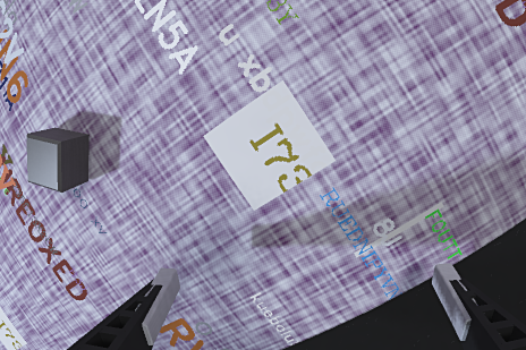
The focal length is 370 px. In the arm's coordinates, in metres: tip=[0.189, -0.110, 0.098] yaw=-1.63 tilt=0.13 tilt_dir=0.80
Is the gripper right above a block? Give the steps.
Block: pixel (58, 159)
Where the gripper would land: (311, 252)
Error right in the picture ~ -0.113 m
Error up in the picture ~ 0.049 m
Picture right, in the arm's axes = (cos(yaw), sin(yaw)) = (cos(-1.63), sin(-1.63)) = (-0.059, -0.998)
Picture up, in the arm's axes = (-sin(yaw), cos(yaw)) = (0.998, -0.059)
Move = error right * picture right + error up * picture up = -0.113 * (-0.059, -0.998) + 0.049 * (0.998, -0.059) = (0.056, 0.110) m
Target = tip + move = (0.189, -0.110) + (0.056, 0.110) = (0.245, 0.000) m
Length of the move = sqrt(0.056**2 + 0.110**2) = 0.123 m
Lined up (within 0.02 m)? 0.123 >= 0.02, so no
